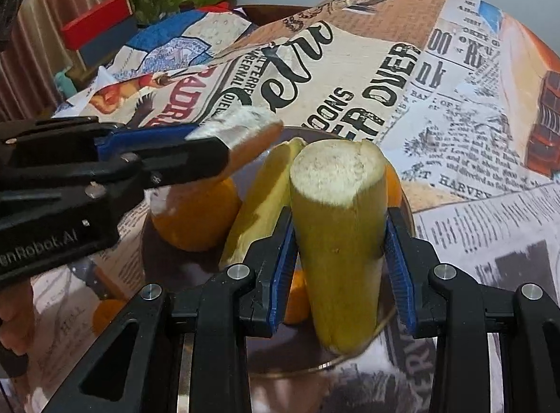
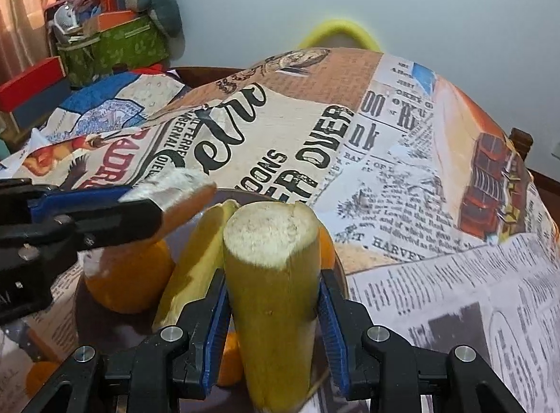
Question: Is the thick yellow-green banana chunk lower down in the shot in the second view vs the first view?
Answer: yes

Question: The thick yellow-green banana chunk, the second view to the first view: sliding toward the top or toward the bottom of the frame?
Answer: toward the top

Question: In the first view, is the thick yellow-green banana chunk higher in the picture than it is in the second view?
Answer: yes

